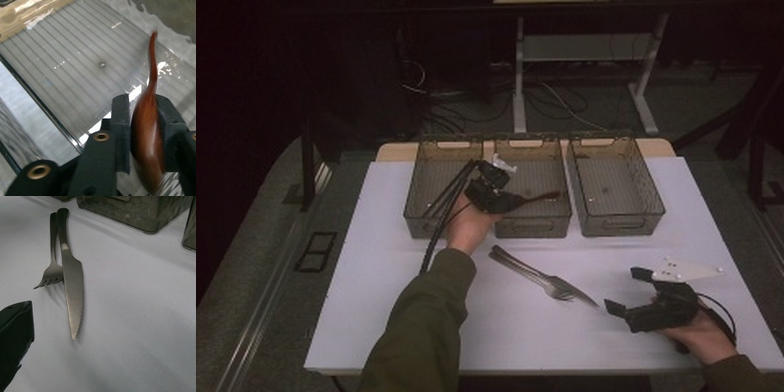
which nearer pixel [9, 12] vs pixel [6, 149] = Pixel [6, 149].
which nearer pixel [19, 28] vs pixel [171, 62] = Pixel [171, 62].
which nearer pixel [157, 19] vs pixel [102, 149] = Pixel [102, 149].
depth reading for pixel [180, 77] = 19 centimeters.
